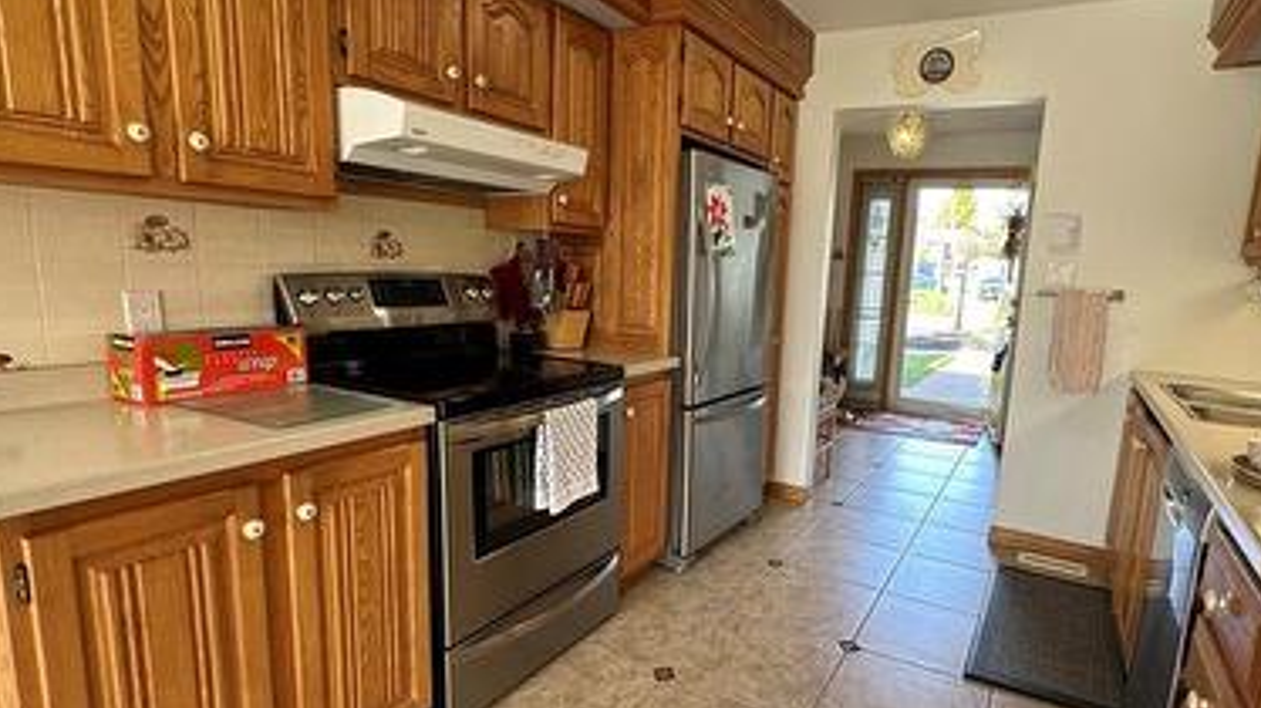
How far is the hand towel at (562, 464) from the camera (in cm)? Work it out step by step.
Edge pixels: (561, 405), (560, 514)
Real size ≈ 33.0 cm
Apparent size = √((561 − 560)² + (514 − 405)²) = 109 px
Focal length ≈ 700 px
Distance = focal length × real size / apparent size = 700 × 33.0 / 109 = 211.9 cm
